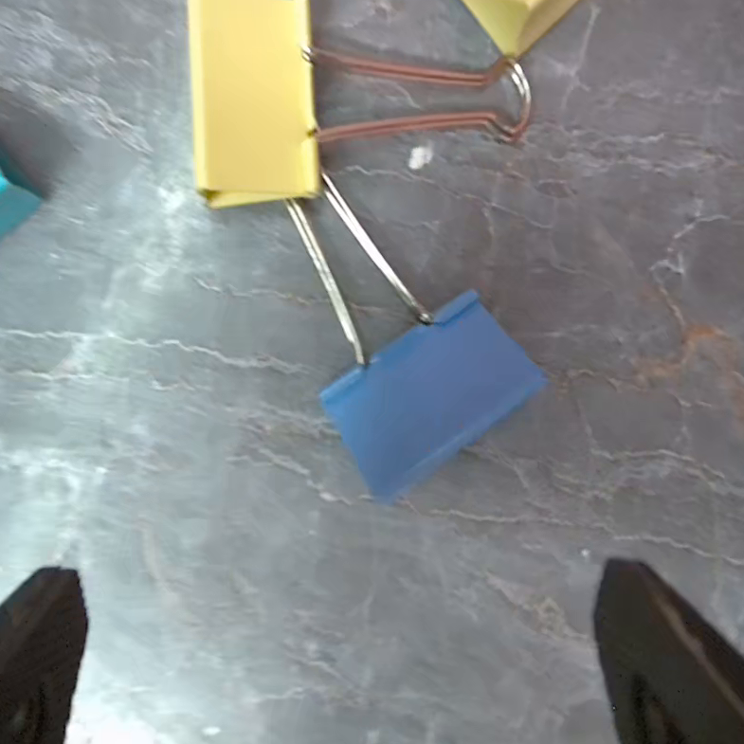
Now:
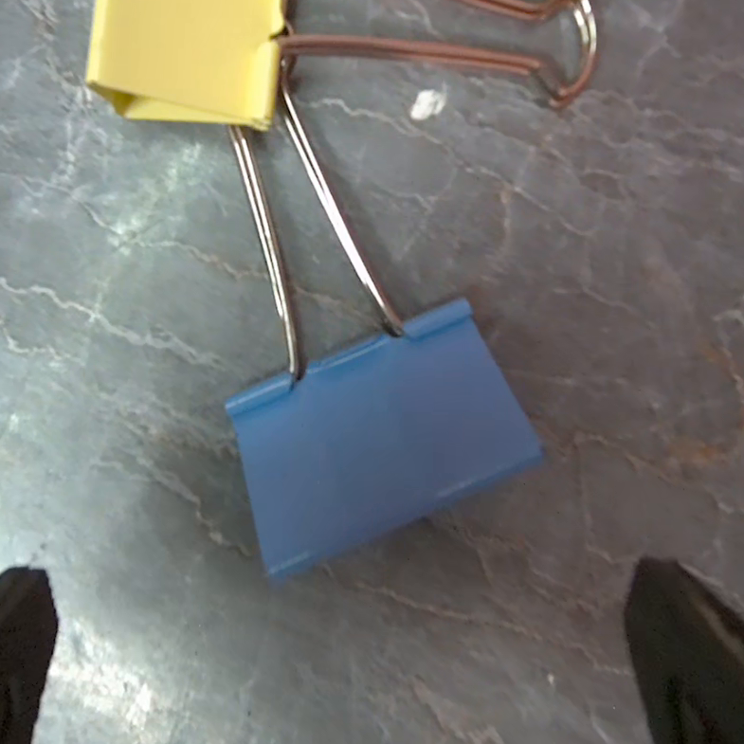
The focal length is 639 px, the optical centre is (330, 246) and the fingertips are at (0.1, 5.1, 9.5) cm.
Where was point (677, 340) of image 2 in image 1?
[627, 289]
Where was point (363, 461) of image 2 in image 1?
[424, 413]
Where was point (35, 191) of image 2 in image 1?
[155, 272]
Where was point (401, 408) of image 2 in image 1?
[441, 376]
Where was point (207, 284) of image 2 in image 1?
[287, 314]
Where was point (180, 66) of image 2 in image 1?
[253, 166]
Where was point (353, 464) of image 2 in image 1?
[417, 417]
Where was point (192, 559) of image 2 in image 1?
[311, 516]
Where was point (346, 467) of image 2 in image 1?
[413, 420]
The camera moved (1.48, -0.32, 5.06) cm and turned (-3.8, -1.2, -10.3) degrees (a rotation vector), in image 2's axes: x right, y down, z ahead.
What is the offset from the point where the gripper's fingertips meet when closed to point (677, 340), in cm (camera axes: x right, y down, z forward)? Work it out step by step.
Match in image 1: (627, 289)
Lens distortion: small
Corrected for the turn = (627, 289) rotated by (3.8, 1.2, 10.3) degrees = (633, 301)
Shift in x = 633 − 677 = -44 px
Pixels from centre = 633 − 330 = 303 px
Depth = (focal length × move right − pixels from centre × move ahead) / shift = (639 × 1.48 − 303 × 5.06) / (-44) = (945.72 − 1533.18) / (-44) = -587.46 / (-44) = 13.4 cm
Right of the camera ≈ 7.3 cm
Down from the camera ≈ 1.8 cm
Offset = (right, down, depth) − fingertips = (7.3, 1.8, 13.4) − (0.1, 5.1, 9.5) = (7.2, -3.3, 3.9) cm
Between the fingers? no
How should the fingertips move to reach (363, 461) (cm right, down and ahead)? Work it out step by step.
Match in image 1: (424, 413)
Lens distortion: small
Corrected for the turn = (424, 413) rotated by (3.8, 1.2, 10.3) degrees = (409, 384)
Shift in y = 384 − 461 = -77 px
Pixels from centre = 384 − 246 = 138 px
Depth = (focal length × move down − pixels from centre × move ahead) / shift = (639 × (-0.32) − 138 × 5.06) / (-77) = (-204.48 − 698.28) / (-77) = -902.76 / (-77) = 11.7 cm
Right of the camera ≈ 0.6 cm
Down from the camera ≈ 3.7 cm
Offset = (right, down, depth) − fingertips = (0.6, 3.7, 11.7) − (0.1, 5.1, 9.5) = (0.5, -1.4, 2.2) cm
Between the fingers? no
